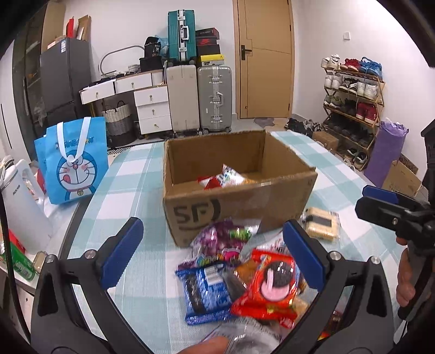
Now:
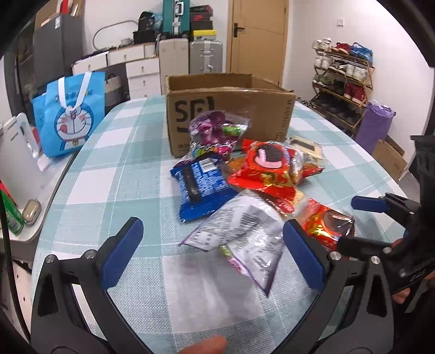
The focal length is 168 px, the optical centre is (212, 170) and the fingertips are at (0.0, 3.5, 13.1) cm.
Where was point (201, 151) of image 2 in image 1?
[205, 261]
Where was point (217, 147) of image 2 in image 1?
[223, 254]
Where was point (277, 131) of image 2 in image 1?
[293, 212]
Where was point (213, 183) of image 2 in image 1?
[217, 300]
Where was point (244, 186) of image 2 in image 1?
[246, 314]
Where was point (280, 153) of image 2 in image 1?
[289, 273]
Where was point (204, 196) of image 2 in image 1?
[208, 310]
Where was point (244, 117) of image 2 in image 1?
[254, 218]
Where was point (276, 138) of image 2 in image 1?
[290, 218]
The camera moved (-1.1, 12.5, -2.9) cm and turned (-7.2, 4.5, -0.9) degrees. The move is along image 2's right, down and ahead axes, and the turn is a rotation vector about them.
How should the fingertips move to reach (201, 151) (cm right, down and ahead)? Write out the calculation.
In image 1: (205, 261)
Lens distortion: too large to triangulate
Depth by eye ~ 24.8 cm
Right of the camera = (x - centre x) * depth / focal length = (201 - 212) * 24.8 / 168 = -1.6 cm
Down from the camera = (y - centre y) * depth / focal length = (151 - 170) * 24.8 / 168 = -2.8 cm
Offset = (right, down, depth) - fingertips = (-1.6, -2.8, 24.8) - (0.0, 3.5, 13.1) = (-1.6, -6.3, 11.7) cm
Would closing now pinch that exact spot? no
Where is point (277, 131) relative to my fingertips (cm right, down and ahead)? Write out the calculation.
In image 1: (293, 212)
Lens distortion: too large to triangulate
Depth by eye ~ 32.1 cm
Right of the camera ~ 13.5 cm
Down from the camera ~ -8.1 cm
Offset = (right, down, depth) - fingertips = (13.5, -8.1, 32.1) - (0.0, 3.5, 13.1) = (13.5, -11.6, 19.0) cm
Would closing now pinch that exact spot? no
